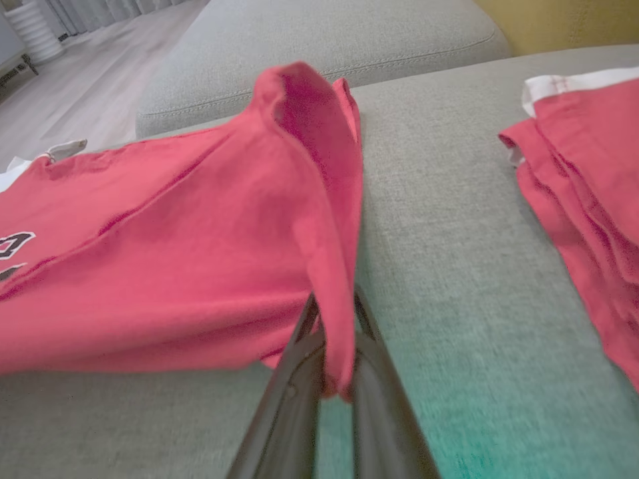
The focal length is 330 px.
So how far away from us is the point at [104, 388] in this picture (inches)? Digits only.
5.2
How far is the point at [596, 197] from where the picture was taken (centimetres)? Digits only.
11.6
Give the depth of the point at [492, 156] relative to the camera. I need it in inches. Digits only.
7.2
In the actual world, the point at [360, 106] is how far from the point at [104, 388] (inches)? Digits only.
9.7
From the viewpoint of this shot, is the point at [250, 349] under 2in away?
no
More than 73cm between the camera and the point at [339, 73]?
no
